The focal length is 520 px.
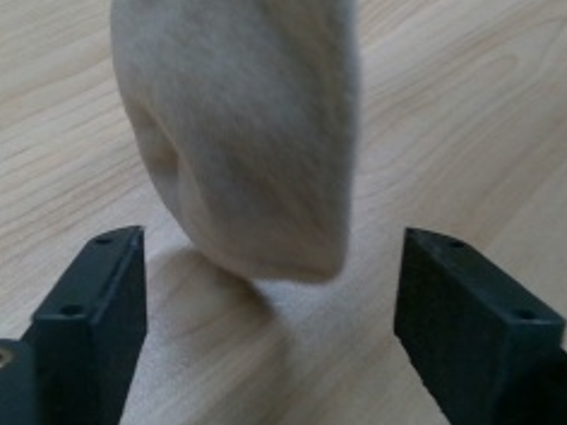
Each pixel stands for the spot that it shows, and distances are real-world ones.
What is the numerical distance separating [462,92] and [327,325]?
0.12m

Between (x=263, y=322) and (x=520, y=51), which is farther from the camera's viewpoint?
(x=520, y=51)

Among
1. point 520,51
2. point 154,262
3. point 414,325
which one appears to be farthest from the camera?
point 520,51

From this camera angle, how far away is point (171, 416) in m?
0.12

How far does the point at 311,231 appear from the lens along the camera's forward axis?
11.7 centimetres

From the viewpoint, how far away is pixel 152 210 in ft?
0.54

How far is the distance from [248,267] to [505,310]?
0.230 ft

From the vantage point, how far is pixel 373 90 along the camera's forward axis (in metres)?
0.22

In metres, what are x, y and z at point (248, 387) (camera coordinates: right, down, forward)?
(-0.009, 0.045, 0.132)

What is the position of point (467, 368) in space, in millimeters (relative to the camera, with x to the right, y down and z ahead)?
(28, 24, 82)

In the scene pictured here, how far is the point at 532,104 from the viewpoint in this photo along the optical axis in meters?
0.22

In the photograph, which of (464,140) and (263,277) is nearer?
(263,277)

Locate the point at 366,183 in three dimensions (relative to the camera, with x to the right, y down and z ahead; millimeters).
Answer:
(27, -10, 183)

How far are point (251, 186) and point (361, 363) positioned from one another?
61 mm

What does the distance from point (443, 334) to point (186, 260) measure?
8.5 cm

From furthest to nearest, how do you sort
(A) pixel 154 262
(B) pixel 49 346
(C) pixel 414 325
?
1. (A) pixel 154 262
2. (C) pixel 414 325
3. (B) pixel 49 346

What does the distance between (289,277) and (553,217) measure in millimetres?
102

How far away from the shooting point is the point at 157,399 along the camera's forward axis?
12.6cm

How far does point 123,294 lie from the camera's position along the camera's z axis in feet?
0.27

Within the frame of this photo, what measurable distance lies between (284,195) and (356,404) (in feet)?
0.20

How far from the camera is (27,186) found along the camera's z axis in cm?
16.4

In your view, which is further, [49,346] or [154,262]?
[154,262]

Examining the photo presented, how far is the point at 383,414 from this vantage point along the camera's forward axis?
133mm
